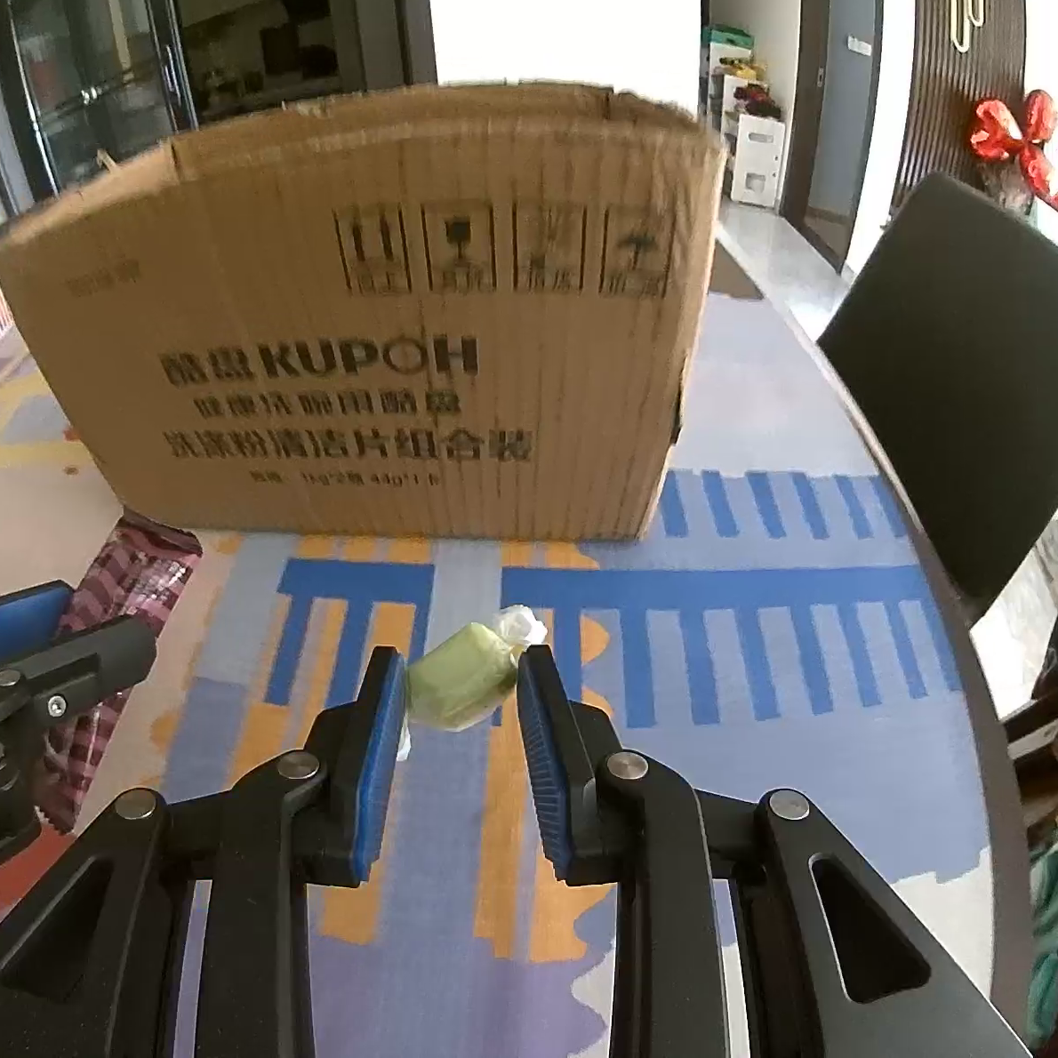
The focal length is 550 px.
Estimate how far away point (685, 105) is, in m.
0.915
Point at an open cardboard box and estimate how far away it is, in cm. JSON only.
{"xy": [382, 321], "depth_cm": 13.7}
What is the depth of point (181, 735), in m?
0.166
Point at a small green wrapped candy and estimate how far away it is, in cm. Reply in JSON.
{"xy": [464, 674], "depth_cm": 11.5}
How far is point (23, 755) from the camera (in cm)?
7.2
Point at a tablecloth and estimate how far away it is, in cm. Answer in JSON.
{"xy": [676, 614], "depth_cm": 18.5}
